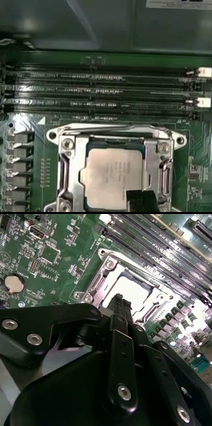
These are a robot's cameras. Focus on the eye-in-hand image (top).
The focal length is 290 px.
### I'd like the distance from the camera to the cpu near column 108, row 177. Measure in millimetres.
205

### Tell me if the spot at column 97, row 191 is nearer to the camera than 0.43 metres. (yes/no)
Yes

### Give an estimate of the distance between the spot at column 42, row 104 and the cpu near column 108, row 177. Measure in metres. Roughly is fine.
0.07

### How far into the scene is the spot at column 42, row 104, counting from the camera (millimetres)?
214

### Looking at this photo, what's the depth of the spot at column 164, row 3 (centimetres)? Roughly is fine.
10

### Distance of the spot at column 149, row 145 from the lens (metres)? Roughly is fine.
0.20

